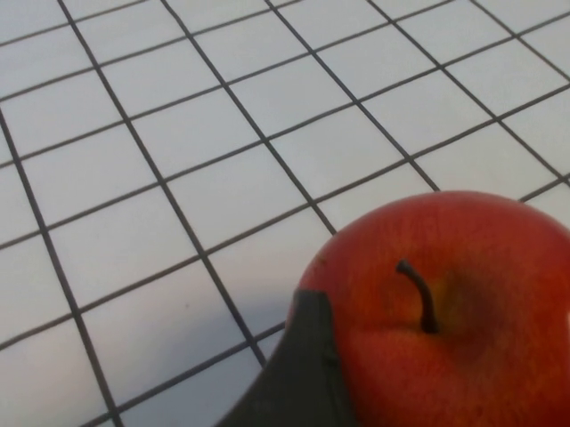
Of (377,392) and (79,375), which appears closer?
(377,392)

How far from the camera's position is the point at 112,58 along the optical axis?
0.282 metres

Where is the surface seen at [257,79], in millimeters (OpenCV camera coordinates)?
(-12, -75, 278)

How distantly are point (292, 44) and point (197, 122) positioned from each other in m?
0.076

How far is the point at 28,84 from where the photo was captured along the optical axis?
0.266 meters

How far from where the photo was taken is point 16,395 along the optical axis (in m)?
0.180

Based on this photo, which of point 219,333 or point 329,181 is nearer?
point 219,333

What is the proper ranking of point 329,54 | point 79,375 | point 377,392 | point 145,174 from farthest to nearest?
point 329,54
point 145,174
point 79,375
point 377,392

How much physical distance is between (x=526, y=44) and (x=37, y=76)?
255mm

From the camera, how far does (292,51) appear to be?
29.2 cm

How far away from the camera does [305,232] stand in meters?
0.220

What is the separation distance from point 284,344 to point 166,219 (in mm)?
140

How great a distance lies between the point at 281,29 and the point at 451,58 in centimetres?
9.3

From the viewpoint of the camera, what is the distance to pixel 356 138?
25.5 cm

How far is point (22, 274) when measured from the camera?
0.206 metres

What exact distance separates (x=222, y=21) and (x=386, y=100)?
106 mm

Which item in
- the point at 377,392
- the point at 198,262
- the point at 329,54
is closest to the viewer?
the point at 377,392

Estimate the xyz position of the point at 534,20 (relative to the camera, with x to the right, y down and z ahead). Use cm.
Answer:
(14.3, -11.7, 30.8)

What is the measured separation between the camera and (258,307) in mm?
199

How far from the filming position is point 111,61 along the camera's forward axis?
0.281 meters

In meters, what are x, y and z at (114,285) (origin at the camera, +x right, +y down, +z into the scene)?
(-0.063, 0.022, 0.203)

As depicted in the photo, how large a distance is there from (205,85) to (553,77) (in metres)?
0.178

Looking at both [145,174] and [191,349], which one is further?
[145,174]
